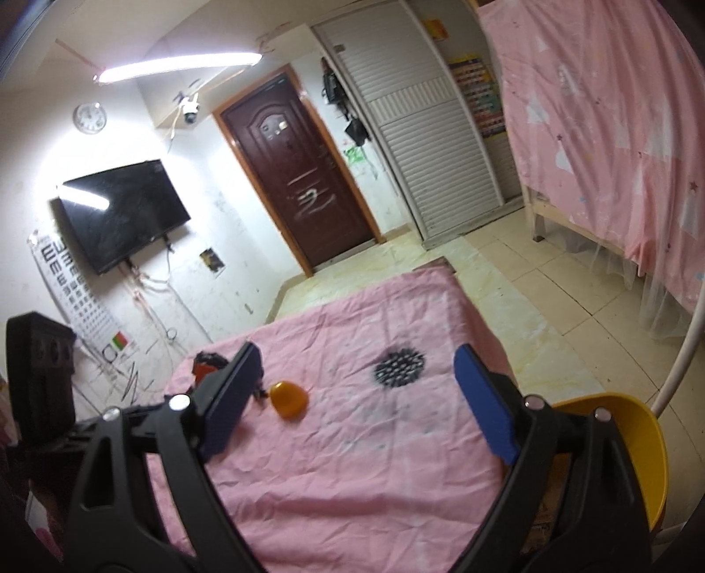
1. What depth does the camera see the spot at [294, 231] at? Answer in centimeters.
271.6 cm.
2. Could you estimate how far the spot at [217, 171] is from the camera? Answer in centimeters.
233.6 cm.
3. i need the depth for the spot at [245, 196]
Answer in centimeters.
248.7 cm.
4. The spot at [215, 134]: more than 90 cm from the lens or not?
Yes.
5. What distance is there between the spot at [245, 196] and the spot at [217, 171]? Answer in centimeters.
41.3 cm.
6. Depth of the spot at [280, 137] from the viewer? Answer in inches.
92.7 in.
